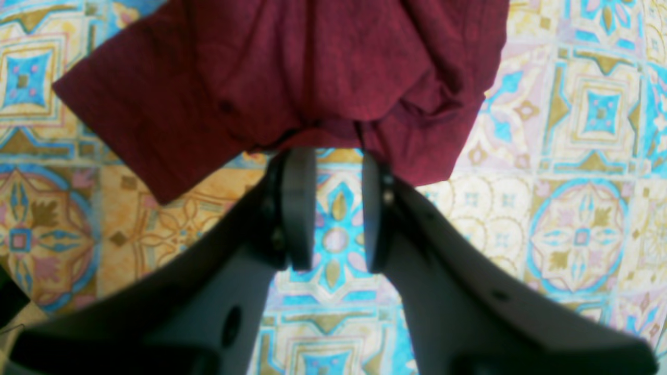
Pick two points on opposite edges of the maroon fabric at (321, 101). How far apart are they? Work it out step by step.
Actual size ≈ 23.7 cm
Opposite edges: (63, 101), (482, 101)
Apparent size = 482 - 63 = 419 px
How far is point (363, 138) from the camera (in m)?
0.17
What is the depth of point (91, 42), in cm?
15.1
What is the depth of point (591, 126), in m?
0.20
